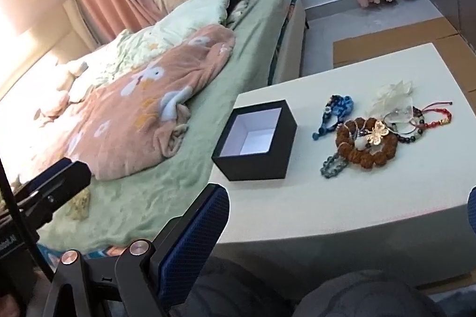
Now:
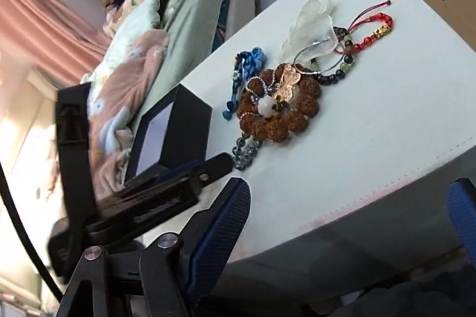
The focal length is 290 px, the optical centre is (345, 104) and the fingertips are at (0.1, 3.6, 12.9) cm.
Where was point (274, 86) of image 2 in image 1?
[364, 130]
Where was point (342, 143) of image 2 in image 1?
[408, 179]
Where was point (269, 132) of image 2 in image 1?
[362, 160]
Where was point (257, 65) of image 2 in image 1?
[348, 109]
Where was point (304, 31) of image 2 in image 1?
[392, 101]
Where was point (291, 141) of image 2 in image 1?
[372, 170]
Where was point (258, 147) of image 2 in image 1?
[344, 166]
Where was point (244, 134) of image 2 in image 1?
[337, 155]
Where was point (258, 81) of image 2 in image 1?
[353, 123]
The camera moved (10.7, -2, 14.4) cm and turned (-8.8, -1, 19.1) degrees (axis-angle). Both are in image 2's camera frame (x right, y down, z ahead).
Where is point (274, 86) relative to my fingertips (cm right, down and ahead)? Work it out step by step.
In image 1: (364, 130)
Lens distortion: small
With the camera's turn undone = (364, 130) rotated by (8.8, 1, -19.1) degrees = (369, 78)
Disparity in x = 369 - 274 = 95 px
Pixels from centre = 369 - 345 = 24 px
Depth = (focal length * move right - pixels from centre * move ahead) / disparity = (290 * 10.7 - 24 * 14.4) / 95 = (3103 - 345.6) / 95 = 2757.4 / 95 = 29.0 cm
Right of the camera ~ -7.3 cm
Down from the camera ~ -1.9 cm
From the fingertips = (right, down, depth) - fingertips = (-7.3, -1.9, 29.0) - (0.1, 3.6, 12.9) = (-7.4, -5.5, 16.1) cm
If I closed now, would that point be between the fingertips? no
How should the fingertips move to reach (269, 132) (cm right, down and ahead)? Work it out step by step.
In image 1: (362, 160)
Lens distortion: small
With the camera's turn undone = (362, 160) rotated by (8.8, 1, -19.1) degrees = (377, 106)
Disparity in x = 377 - 269 = 108 px
Pixels from centre = 377 - 345 = 32 px
Depth = (focal length * move right - pixels from centre * move ahead) / disparity = (290 * 10.7 - 32 * 14.4) / 108 = (3103 - 460.8) / 108 = 2642.2 / 108 = 24.5 cm
Right of the camera ~ -6.6 cm
Down from the camera ~ 2.4 cm
From the fingertips = (right, down, depth) - fingertips = (-6.6, 2.4, 24.5) - (0.1, 3.6, 12.9) = (-6.7, -1.2, 11.6) cm
If I closed now, would that point be between the fingertips? no
